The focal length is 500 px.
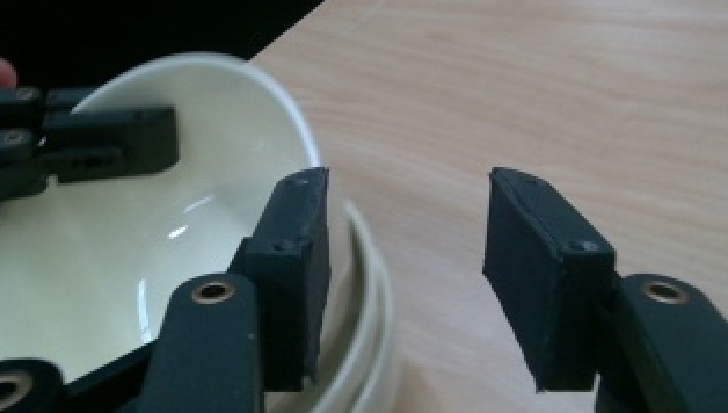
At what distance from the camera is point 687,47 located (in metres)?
0.29

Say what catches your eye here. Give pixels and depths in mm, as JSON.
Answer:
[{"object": "top bowl", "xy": [133, 249], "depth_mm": 185}]

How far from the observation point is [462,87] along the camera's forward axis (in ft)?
1.12

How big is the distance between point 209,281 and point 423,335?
0.17 meters

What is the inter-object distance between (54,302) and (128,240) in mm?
31

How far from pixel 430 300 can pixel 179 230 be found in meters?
0.12

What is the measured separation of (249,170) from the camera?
0.592ft

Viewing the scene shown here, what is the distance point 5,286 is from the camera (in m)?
0.16

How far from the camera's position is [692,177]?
0.24 meters

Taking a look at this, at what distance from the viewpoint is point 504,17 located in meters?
0.38

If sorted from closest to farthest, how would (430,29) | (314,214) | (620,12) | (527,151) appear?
(314,214), (527,151), (620,12), (430,29)

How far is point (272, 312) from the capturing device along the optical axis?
75mm

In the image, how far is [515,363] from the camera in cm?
21.1

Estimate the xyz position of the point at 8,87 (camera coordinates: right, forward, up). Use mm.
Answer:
(-135, 188, 45)

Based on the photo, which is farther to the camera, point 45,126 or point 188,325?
point 45,126

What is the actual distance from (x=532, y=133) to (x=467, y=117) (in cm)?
4.5

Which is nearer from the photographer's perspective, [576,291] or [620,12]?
[576,291]

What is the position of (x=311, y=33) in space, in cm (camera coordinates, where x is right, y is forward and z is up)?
(-4.9, 46.9, 16.4)
